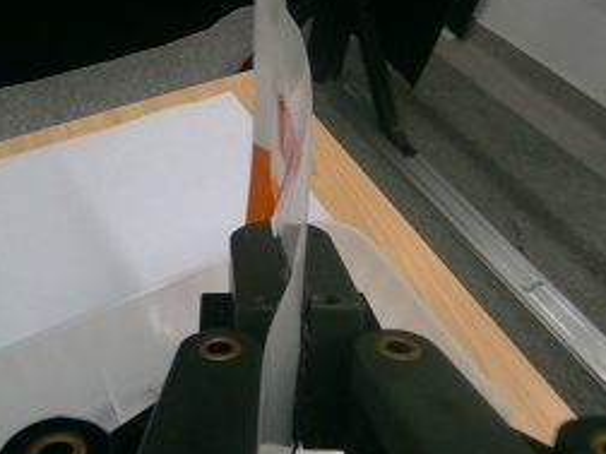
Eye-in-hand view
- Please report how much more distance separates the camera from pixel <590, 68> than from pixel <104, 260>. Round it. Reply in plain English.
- By about 1.23m.
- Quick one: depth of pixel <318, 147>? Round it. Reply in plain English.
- Looks like 0.47m.
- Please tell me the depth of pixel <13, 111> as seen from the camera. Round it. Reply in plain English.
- About 1.19m.
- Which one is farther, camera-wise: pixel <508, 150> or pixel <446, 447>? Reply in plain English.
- Pixel <508, 150> is further away.
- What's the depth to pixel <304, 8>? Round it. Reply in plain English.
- It's roughly 1.36m from the lens.
